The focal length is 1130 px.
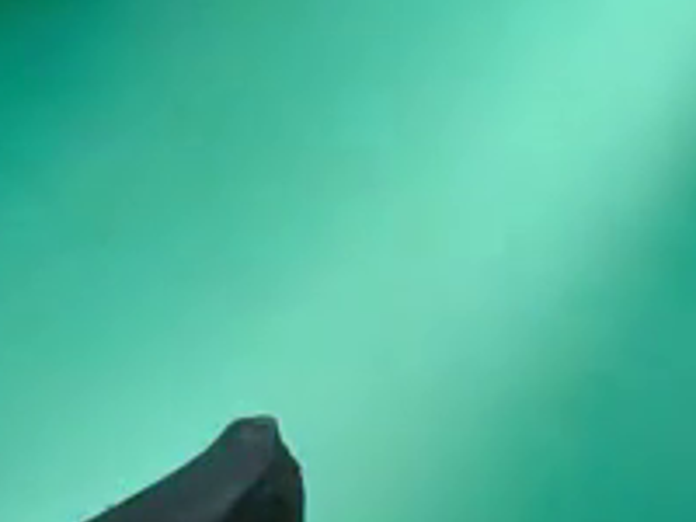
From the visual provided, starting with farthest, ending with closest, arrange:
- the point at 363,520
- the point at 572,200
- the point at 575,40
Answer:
1. the point at 575,40
2. the point at 572,200
3. the point at 363,520

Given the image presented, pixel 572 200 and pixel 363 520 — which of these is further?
pixel 572 200

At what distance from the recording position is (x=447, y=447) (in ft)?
1.080

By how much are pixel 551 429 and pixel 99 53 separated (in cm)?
19.1

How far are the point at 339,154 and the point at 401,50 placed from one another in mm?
55

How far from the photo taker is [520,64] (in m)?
0.417

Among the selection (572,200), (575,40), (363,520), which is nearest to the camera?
(363,520)

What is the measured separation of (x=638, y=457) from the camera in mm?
336

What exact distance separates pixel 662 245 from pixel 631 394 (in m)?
0.062

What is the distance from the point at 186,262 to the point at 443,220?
84 millimetres

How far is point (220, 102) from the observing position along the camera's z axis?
0.384 metres

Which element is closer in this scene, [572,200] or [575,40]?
[572,200]

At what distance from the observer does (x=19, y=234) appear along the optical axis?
346 millimetres

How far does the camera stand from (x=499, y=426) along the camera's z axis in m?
0.335

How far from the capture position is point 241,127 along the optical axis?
0.380m

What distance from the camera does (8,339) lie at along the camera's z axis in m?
0.328

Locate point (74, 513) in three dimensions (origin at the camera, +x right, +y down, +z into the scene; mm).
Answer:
(-69, 66, 304)

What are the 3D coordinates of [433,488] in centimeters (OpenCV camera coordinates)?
(2.5, 6.5, 32.2)

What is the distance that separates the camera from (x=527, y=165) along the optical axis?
391mm

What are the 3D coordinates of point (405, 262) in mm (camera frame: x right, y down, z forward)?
(20, 1, 361)

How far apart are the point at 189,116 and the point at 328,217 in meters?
0.057

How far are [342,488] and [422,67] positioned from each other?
16.3cm
